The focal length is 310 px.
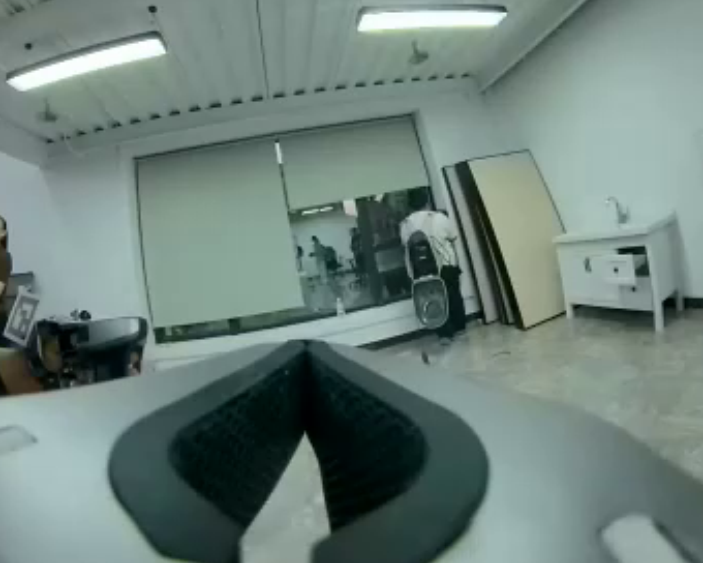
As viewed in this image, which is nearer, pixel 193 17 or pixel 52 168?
pixel 193 17

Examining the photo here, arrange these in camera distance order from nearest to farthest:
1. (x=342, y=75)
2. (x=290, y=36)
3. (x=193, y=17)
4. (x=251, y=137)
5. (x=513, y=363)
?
1. (x=193, y=17)
2. (x=290, y=36)
3. (x=513, y=363)
4. (x=342, y=75)
5. (x=251, y=137)

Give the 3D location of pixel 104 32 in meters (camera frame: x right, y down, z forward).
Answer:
(-1.737, -1.636, 1.310)

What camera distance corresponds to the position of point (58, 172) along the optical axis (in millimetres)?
2694

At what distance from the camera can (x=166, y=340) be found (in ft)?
11.079

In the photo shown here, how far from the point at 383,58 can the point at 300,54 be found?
3.019 feet

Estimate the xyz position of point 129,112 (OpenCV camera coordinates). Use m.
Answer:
(-2.370, -1.668, 2.484)

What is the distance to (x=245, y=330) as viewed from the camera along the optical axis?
353.1 centimetres

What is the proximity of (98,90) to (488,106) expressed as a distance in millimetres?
4626

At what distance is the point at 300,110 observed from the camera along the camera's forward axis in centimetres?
311.0

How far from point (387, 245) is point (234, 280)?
1813 mm

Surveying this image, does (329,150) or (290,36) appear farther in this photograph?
(329,150)

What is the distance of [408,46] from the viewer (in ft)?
8.222

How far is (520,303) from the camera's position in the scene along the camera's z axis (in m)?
3.075

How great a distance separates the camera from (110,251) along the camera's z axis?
2.938m

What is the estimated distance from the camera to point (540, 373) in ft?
7.152

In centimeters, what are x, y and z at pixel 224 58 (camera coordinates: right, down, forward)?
(-108.6, -186.6, 208.1)

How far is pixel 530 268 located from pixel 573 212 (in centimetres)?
79.9

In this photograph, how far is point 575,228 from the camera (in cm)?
308.6

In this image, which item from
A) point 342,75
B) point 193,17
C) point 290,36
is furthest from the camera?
point 342,75

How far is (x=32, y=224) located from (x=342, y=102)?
4145mm

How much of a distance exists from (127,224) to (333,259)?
7.867 feet
